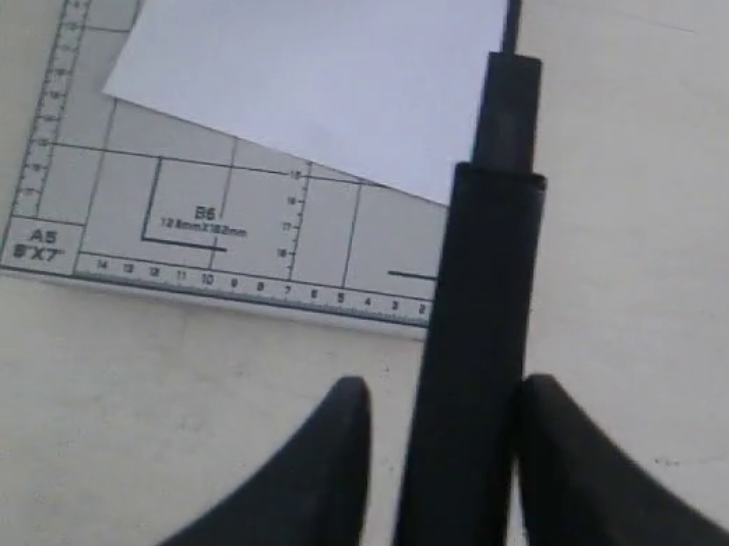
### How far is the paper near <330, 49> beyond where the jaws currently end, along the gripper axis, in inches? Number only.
7.1

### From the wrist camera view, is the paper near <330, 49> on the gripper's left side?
yes

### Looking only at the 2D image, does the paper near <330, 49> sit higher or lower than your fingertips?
higher

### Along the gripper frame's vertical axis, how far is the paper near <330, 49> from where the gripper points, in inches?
up: 1.9

